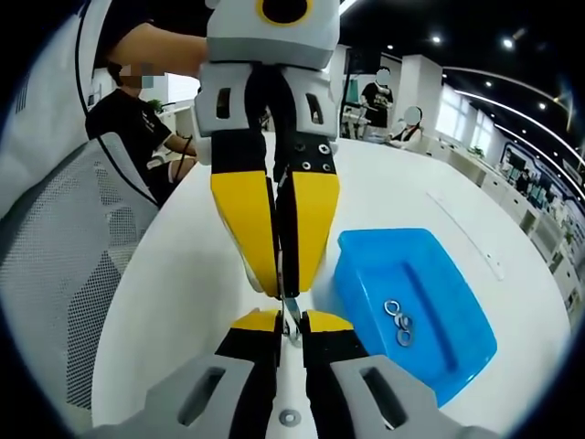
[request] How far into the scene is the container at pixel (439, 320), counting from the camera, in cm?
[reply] 14.5 cm
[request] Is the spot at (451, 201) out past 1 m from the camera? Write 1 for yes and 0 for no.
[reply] 0
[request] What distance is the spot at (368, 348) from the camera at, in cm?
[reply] 11.3 cm
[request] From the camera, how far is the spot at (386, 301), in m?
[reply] 0.170 m
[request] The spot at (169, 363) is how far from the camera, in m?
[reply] 0.102 m
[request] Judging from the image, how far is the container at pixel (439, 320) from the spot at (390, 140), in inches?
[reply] 90.1 in
